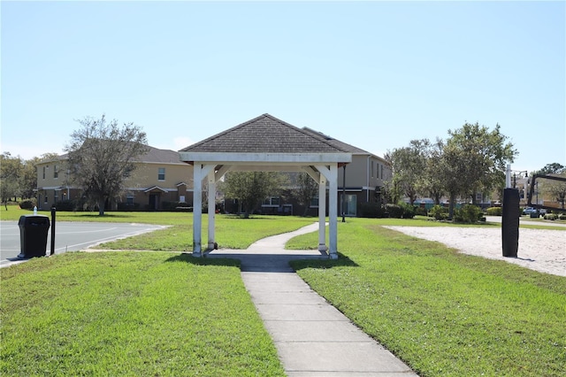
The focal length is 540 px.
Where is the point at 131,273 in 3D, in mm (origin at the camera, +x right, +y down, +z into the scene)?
(-3193, 1796, 11289)

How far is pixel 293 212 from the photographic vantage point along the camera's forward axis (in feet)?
186

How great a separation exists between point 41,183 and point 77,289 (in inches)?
2494

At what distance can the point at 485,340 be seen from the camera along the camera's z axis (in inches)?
259

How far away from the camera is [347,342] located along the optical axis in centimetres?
660

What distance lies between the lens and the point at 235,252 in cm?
1653

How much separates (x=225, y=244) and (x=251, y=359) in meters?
13.0

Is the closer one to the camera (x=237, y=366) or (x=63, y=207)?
(x=237, y=366)

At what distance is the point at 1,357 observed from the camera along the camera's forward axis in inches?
218

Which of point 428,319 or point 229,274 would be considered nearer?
point 428,319

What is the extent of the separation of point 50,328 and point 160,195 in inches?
2282

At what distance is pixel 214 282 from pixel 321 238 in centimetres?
796

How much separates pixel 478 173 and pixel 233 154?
1480 inches

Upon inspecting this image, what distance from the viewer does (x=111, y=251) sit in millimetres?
16062

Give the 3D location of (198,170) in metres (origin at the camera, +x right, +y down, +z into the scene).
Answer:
(-2.44, -0.52, 15.48)

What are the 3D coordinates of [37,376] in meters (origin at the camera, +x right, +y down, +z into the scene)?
(-2.28, 1.75, 4.99)

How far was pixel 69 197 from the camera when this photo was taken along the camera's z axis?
60719mm

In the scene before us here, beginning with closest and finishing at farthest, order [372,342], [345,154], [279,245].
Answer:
[372,342] < [345,154] < [279,245]

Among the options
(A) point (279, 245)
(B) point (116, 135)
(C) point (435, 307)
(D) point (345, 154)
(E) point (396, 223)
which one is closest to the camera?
(C) point (435, 307)

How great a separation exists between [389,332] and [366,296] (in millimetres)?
2506

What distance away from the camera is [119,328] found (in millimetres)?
6617

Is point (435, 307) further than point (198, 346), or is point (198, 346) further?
point (435, 307)

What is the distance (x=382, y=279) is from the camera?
11273mm
